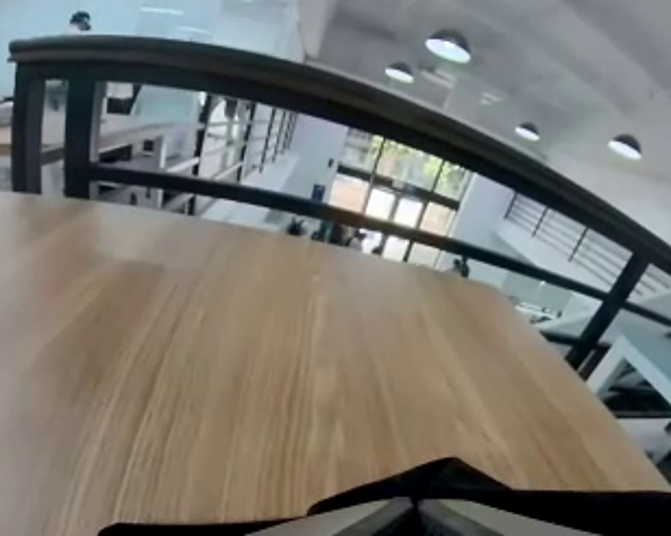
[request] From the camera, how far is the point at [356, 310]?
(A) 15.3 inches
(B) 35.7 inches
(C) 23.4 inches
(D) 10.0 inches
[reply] A
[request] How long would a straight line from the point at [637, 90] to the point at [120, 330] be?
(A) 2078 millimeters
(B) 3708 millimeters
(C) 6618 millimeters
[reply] C
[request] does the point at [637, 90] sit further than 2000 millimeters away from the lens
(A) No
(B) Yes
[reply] B
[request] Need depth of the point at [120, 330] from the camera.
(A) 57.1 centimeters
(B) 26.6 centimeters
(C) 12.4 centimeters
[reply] B
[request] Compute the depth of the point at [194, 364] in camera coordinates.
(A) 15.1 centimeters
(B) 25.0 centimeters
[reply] B
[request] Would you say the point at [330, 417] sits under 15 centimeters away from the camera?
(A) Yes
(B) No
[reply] B
